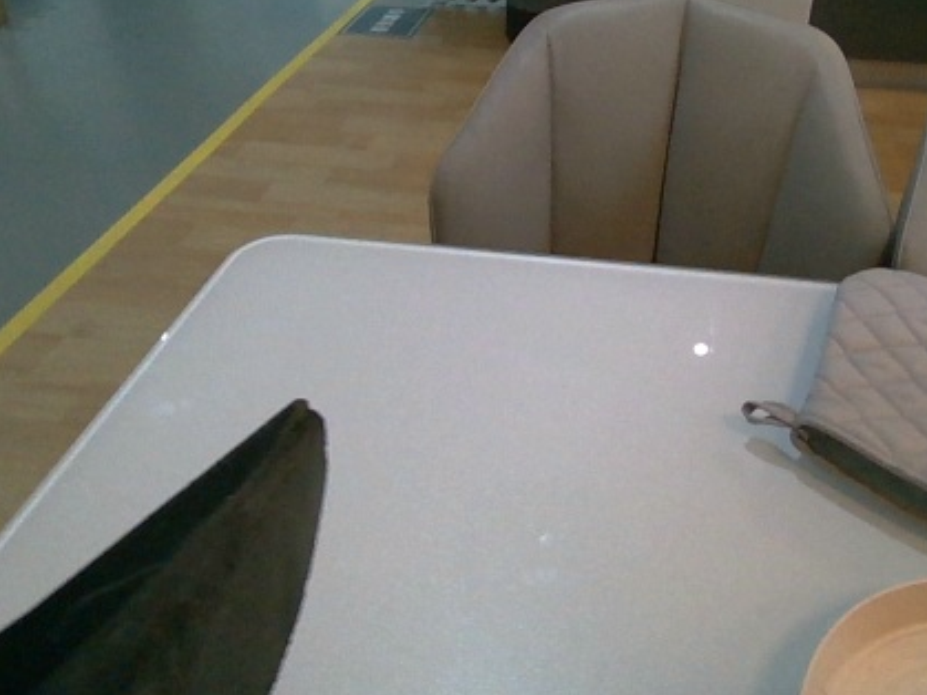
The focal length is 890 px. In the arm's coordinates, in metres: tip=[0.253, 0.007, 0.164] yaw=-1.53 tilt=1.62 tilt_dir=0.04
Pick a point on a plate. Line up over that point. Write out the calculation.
Plate: pixel (912, 682)
Going straight down, the gripper lands: below the image
Offset right in the image ≈ 0.179 m
Offset up in the image ≈ 0.209 m
Image right, in the arm's axes = (cos(yaw), sin(yaw)) = (cos(-1.53), sin(-1.53)) = (0.041, -0.999)
Image up, in the arm's axes = (-sin(yaw), cos(yaw)) = (0.999, 0.041)
Move = offset right * image right + offset up * image up = 0.179 * (0.041, -0.999) + 0.209 * (0.999, 0.041) = (0.216, -0.170) m
New position = tip + move = (0.253, 0.007) + (0.216, -0.170) = (0.469, -0.163) m
Length of the move = sqrt(0.216^2 + (-0.170)^2) = 0.275 m
Lined up already (within 0.02 m)? 0.275 >= 0.02, so no
